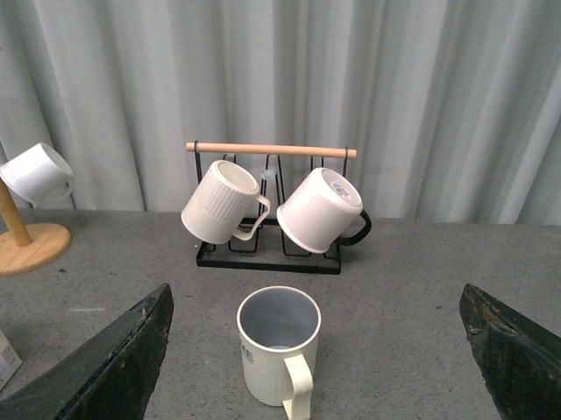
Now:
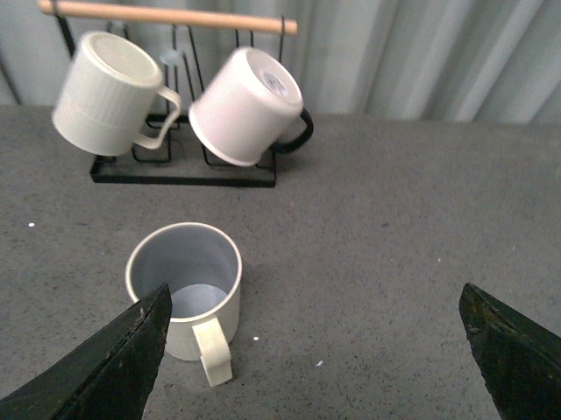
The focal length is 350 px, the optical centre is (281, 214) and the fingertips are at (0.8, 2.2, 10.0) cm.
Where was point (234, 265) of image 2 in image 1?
[314, 321]
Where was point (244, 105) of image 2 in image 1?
[318, 205]
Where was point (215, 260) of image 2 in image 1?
[296, 321]
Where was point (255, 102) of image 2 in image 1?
[327, 203]
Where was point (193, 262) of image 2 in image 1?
[279, 323]
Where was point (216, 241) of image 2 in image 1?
[299, 302]
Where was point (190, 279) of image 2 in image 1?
[273, 340]
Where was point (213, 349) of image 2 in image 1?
[300, 376]
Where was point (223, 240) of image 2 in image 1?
[306, 300]
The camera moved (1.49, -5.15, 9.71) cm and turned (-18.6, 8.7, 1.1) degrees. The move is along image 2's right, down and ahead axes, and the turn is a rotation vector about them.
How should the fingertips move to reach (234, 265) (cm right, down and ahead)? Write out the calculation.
Same point in image 1: (314, 321)
Lens distortion: small
With the camera's turn undone = (314, 321) rotated by (18.6, -8.7, -1.1) degrees = (261, 204)
Parallax in y = 204 − 265 = -61 px
Pixels from centre = 204 − 214 = -10 px
Depth = (focal length × move down − pixels from centre × move ahead) ÷ parallax = (350 × (-5.15) − (-10) × 9.71) ÷ (-61) = (-1802.5 − (-97.1)) ÷ (-61) = -1705.4 ÷ (-61) = 28.0 cm
Right of the camera = (x − centre x) × depth ÷ focal length = (234 − 281) × 28.0 ÷ 350 = -3.8 cm
Down from the camera = (y − centre y) × depth ÷ focal length = (265 − 214) × 28.0 ÷ 350 = 4.1 cm
Offset = (right, down, depth) − fingertips = (-3.8, 4.1, 28.0) − (0.8, 2.2, 10.0) = (-4.6, 1.9, 18.0) cm
Is that point where the fingertips would close? no
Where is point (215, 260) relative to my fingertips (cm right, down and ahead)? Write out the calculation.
Same point in image 1: (296, 321)
Lens distortion: small
With the camera's turn undone = (296, 321) rotated by (18.6, -8.7, -1.1) degrees = (244, 204)
Parallax in y = 204 − 260 = -56 px
Pixels from centre = 204 − 214 = -10 px
Depth = (focal length × move down − pixels from centre × move ahead) ÷ parallax = (350 × (-5.15) − (-10) × 9.71) ÷ (-56) = (-1802.5 − (-97.1)) ÷ (-56) = -1705.4 ÷ (-56) = 30.5 cm
Right of the camera = (x − centre x) × depth ÷ focal length = (215 − 281) × 30.5 ÷ 350 = -5.8 cm
Down from the camera = (y − centre y) × depth ÷ focal length = (260 − 214) × 30.5 ÷ 350 = 4.0 cm
Offset = (right, down, depth) − fingertips = (-5.8, 4.0, 30.5) − (0.8, 2.2, 10.0) = (-6.6, 1.8, 20.5) cm
Is that point where the fingertips would close? no
